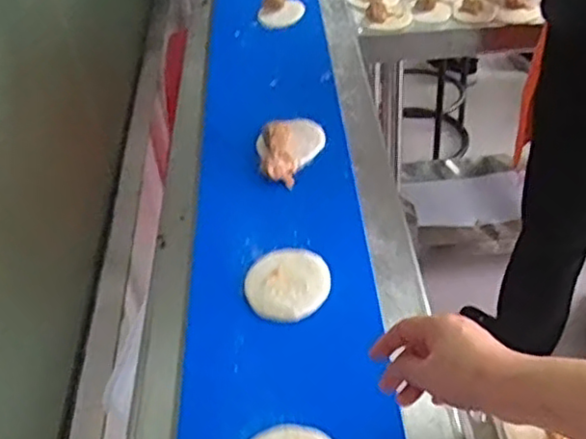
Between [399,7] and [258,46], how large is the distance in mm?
369

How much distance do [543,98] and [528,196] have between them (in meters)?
0.22

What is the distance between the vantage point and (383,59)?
1.37 metres

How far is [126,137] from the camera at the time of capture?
1.74 m

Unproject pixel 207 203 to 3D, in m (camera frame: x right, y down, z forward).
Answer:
(-0.106, -0.019, 0.839)

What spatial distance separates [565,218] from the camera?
55.04 inches

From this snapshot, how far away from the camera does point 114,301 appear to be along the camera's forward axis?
1382mm

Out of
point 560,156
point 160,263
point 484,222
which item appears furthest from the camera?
point 484,222

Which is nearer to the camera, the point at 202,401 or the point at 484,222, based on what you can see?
the point at 202,401

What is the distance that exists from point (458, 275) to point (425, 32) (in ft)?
2.25

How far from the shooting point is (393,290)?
2.347 feet

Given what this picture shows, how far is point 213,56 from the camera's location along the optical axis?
1.14 metres

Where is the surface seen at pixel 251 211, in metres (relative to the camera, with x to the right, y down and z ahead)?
(-0.051, -0.010, 0.824)

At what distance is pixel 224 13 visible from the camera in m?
1.25

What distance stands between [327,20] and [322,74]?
21.1 cm

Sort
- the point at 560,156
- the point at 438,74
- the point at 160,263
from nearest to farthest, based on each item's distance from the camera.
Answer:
the point at 160,263
the point at 560,156
the point at 438,74

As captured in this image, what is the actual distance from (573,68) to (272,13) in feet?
1.78

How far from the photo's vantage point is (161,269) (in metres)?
0.77

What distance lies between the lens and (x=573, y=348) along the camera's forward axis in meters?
1.72

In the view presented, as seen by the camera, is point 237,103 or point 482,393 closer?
point 482,393

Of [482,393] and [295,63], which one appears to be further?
[295,63]

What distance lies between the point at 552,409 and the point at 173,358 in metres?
0.38

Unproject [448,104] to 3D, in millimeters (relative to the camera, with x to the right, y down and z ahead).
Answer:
(540, -399, 2350)
